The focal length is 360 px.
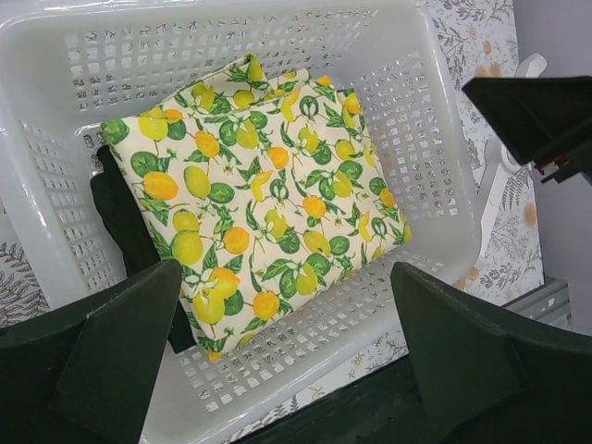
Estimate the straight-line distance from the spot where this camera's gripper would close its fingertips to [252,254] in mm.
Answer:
130

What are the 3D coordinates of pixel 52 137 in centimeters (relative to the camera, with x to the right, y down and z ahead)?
(-15.4, -5.7, 23.4)

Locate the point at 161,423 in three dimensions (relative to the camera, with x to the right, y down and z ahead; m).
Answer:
(-0.076, 0.118, 0.215)

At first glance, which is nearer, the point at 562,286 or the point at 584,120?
the point at 584,120

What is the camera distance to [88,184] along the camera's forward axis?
0.897ft

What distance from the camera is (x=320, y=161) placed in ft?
1.103

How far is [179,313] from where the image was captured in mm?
269

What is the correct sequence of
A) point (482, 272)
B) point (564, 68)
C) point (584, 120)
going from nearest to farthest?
point (584, 120), point (482, 272), point (564, 68)

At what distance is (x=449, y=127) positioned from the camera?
0.336 metres

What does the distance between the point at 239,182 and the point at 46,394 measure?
22.9 centimetres

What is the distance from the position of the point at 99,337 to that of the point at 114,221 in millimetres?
183

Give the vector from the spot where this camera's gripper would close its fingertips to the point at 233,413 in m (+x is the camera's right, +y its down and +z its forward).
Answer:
(-0.034, 0.101, 0.080)

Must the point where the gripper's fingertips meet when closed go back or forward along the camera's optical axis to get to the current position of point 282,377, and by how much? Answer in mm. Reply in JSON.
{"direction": "forward", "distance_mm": 104}

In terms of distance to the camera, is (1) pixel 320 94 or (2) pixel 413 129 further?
(2) pixel 413 129

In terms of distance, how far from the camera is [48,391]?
6.9 cm

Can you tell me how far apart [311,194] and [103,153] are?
170mm

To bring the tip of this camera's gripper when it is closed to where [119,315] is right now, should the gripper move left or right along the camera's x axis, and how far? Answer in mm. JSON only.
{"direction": "left", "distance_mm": 45}

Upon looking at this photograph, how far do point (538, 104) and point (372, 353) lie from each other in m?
0.302

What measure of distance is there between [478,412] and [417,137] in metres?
0.320

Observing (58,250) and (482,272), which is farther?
(482,272)

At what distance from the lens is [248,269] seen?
0.271 metres

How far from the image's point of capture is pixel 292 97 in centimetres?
33.1

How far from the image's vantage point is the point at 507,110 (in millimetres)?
261

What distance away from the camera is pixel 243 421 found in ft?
0.750

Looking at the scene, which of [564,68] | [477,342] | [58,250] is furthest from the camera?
[564,68]

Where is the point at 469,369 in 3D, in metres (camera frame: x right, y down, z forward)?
(0.044, 0.035, 0.087)

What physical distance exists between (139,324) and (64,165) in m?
0.182
